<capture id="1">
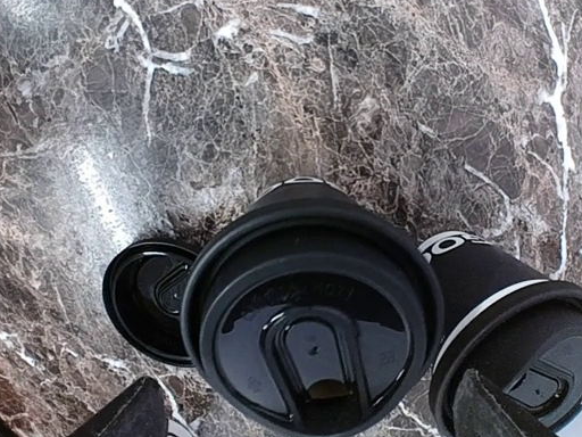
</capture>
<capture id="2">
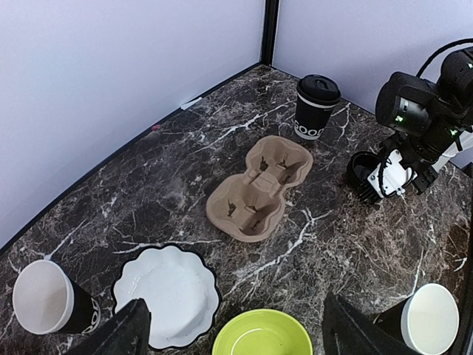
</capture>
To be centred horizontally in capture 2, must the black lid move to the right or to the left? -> left
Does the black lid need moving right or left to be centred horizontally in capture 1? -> right
